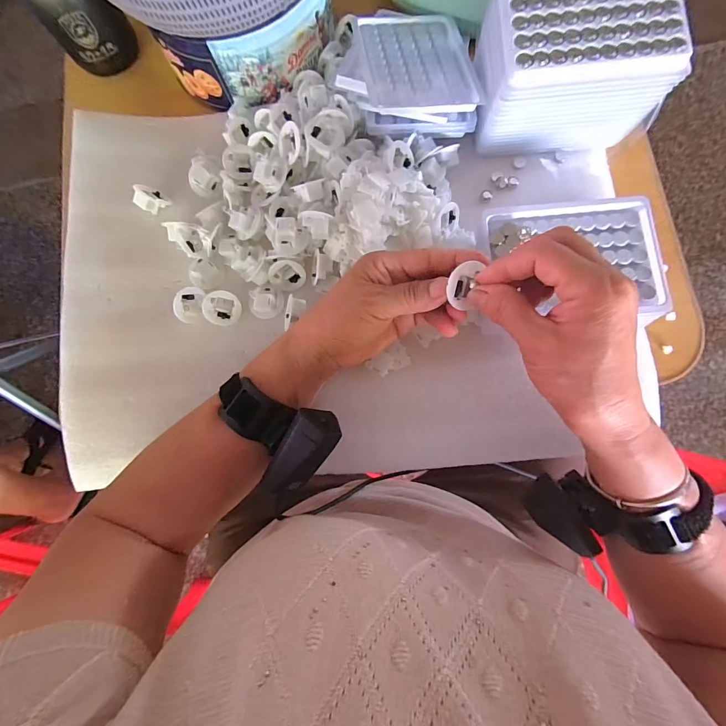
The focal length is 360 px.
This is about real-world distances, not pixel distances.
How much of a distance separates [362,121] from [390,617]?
15.08 inches

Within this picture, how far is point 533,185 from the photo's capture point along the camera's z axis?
33.7 cm

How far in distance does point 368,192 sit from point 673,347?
0.294 m

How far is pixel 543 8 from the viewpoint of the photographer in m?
0.265

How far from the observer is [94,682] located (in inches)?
6.38

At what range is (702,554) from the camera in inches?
8.91

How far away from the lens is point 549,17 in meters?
0.264

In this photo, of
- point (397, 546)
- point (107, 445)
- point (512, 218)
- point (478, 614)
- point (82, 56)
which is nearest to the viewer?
point (478, 614)

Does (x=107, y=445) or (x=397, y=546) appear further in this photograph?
(x=107, y=445)

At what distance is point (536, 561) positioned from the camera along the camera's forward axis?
0.243 m

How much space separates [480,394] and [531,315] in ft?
0.377

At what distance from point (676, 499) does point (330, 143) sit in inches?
14.22

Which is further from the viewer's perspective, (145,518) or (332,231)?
(332,231)

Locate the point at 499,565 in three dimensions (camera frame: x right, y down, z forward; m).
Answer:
(0.089, 0.131, 0.235)

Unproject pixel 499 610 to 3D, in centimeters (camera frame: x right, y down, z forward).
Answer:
(7.7, 13.9, 20.3)

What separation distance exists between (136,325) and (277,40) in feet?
0.957

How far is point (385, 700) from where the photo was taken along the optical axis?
0.155m

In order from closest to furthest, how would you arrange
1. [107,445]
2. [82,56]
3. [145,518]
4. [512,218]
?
[145,518], [512,218], [107,445], [82,56]

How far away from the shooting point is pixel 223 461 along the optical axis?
27.9 cm

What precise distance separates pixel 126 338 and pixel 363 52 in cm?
33.5

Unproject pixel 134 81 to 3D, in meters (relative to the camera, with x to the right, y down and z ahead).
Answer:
(-0.263, -0.325, 0.417)

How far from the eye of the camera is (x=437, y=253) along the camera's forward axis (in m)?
0.255

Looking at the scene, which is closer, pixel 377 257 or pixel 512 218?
pixel 377 257
